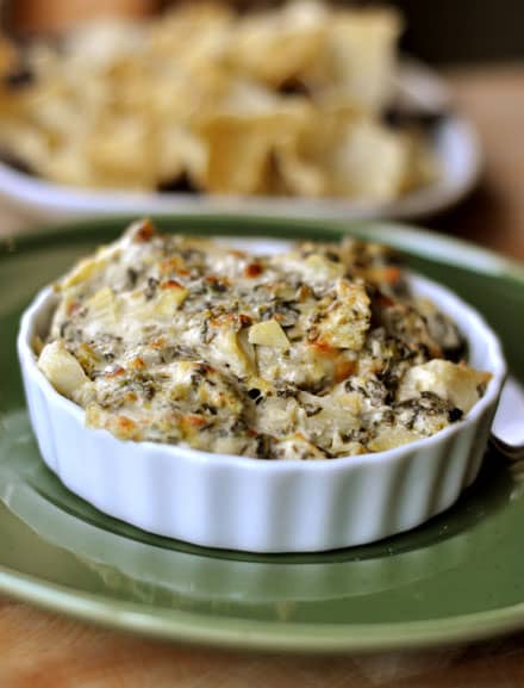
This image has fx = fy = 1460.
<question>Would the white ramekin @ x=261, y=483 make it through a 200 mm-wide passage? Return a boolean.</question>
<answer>True</answer>
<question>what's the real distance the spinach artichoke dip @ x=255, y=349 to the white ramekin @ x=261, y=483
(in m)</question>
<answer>That's roughly 0.039 m.</answer>
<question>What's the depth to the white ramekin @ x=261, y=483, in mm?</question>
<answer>Close to 358 mm.</answer>
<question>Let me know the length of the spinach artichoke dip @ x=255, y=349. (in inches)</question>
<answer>It measures roughly 4.5 in.</answer>
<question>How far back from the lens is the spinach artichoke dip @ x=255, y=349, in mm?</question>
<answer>Estimated at 379 mm.</answer>
